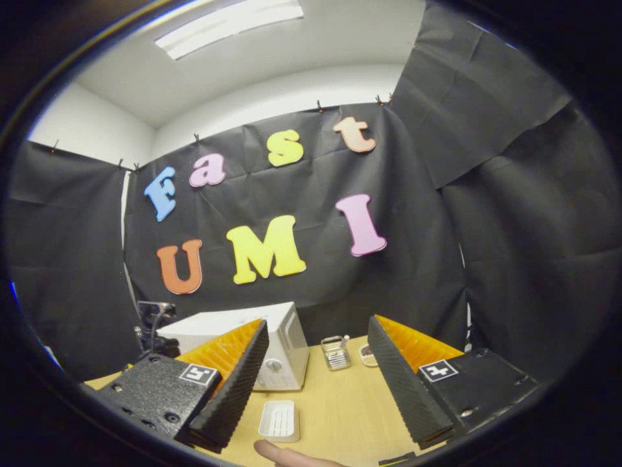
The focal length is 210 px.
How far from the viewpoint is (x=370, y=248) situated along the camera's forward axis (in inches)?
34.57

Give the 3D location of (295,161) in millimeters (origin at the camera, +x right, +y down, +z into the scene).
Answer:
(-78, -425, 1031)

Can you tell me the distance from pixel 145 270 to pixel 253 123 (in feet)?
3.88

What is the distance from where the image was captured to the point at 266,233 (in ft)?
3.21

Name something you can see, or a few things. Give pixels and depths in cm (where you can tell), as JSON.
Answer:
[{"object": "small white ridged dish", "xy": [280, 421]}, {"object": "wire basket", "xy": [335, 352]}, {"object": "table", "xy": [337, 403]}, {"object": "microwave oven", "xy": [280, 351], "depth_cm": 42.1}]

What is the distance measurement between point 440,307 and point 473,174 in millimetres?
664

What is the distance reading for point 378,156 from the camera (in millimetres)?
948

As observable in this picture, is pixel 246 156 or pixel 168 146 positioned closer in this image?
pixel 246 156

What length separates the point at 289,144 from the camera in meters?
1.06

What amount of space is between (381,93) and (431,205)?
3.249ft

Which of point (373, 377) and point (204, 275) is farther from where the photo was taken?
point (204, 275)

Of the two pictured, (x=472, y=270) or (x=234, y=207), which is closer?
(x=472, y=270)

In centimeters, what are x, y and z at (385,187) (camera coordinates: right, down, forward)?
(35.1, -24.4, 91.3)

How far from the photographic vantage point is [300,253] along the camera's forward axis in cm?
93.5

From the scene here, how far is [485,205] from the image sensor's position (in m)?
0.57

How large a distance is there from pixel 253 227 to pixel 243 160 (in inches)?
18.01

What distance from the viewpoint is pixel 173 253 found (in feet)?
3.03

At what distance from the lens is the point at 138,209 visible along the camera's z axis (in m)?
0.94
